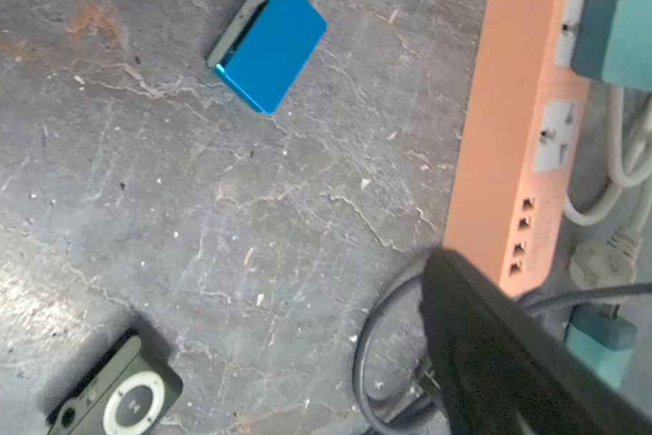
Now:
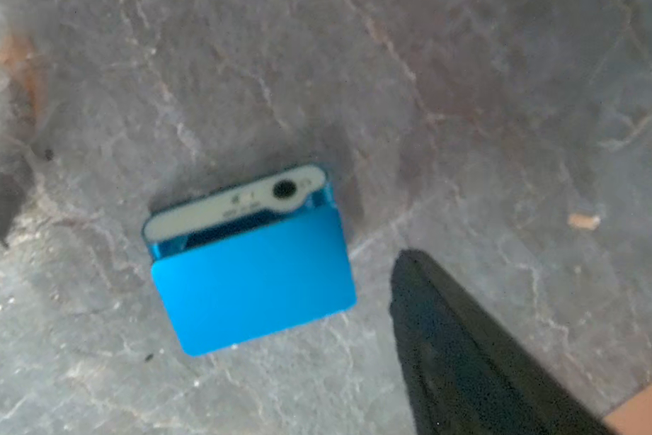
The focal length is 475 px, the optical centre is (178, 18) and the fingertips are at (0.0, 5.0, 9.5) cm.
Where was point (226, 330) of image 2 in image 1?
[278, 85]
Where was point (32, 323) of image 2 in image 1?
[181, 177]
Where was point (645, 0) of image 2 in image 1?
out of view
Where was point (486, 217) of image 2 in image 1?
out of view
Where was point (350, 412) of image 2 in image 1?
[369, 112]
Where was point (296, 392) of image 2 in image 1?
[336, 119]
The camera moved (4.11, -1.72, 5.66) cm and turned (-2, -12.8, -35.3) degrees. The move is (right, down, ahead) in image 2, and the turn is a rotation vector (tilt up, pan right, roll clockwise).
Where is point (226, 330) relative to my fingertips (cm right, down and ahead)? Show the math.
Match in image 1: (278, 85)
Lens distortion: small
With the camera's turn undone = (278, 85) rotated by (2, 12.8, 35.3) degrees = (331, 154)
Parallax in y = 154 - 330 = -176 px
Pixels from centre = 154 - 18 = 136 px
Depth = (focal length * move down - pixels from centre * move ahead) / parallax = (475 * (-1.72) - 136 * 5.66) / (-176) = (-817 - 769.76) / (-176) = -1586.76 / (-176) = 9.0 cm
Right of the camera: about 0.9 cm
Down from the camera: about 5.6 cm
Offset = (right, down, depth) - fingertips = (0.9, 5.6, 9.0) - (0.0, 5.0, 9.5) = (0.9, 0.6, -0.5) cm
Would closing now pinch that exact spot? yes
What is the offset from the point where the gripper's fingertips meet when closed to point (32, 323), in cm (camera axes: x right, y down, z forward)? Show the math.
Match in image 1: (181, 177)
Lens distortion: small
With the camera's turn undone = (181, 177) rotated by (2, 12.8, 35.3) degrees = (193, 165)
Parallax in x = 193 - 32 = 161 px
Pixels from centre = 193 - 178 = 15 px
Depth = (focal length * move right - pixels from centre * move ahead) / parallax = (475 * 4.11 - 15 * 5.66) / 161 = (1952.25 - 84.9) / 161 = 1867.35 / 161 = 11.6 cm
Right of the camera: about -3.6 cm
Down from the camera: about 7.0 cm
Offset = (right, down, depth) - fingertips = (-3.6, 7.0, 11.6) - (0.0, 5.0, 9.5) = (-3.6, 2.0, 2.1) cm
Would closing now pinch that exact spot? no
